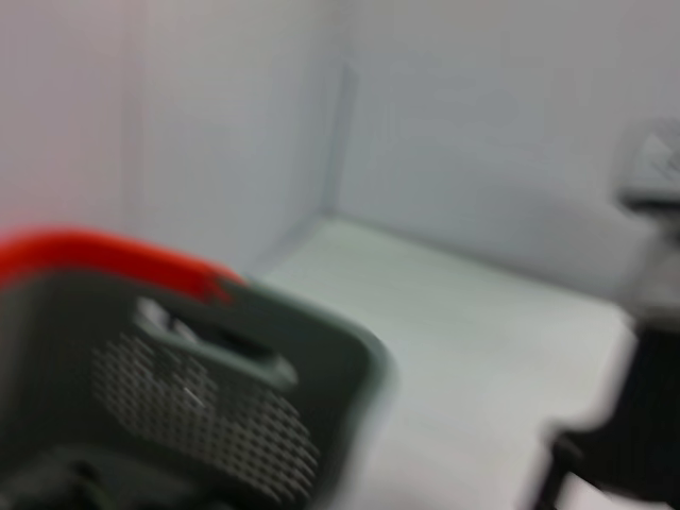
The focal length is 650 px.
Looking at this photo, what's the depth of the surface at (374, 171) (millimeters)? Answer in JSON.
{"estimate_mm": 845}

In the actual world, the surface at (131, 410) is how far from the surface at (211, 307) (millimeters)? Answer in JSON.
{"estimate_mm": 121}

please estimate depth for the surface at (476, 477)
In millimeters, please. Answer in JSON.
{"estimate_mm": 530}

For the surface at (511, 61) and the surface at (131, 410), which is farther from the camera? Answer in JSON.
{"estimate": "surface at (511, 61)"}

